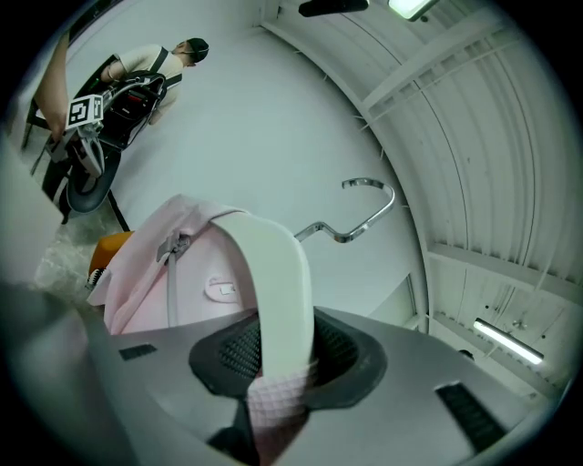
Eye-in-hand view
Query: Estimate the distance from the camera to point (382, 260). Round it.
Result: About 142 centimeters.
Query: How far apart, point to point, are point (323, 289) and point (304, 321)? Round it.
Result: About 140 centimeters.
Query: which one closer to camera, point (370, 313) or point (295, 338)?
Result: Point (295, 338).
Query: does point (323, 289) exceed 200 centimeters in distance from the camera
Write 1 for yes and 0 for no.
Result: 0
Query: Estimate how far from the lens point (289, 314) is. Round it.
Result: About 9 centimeters.
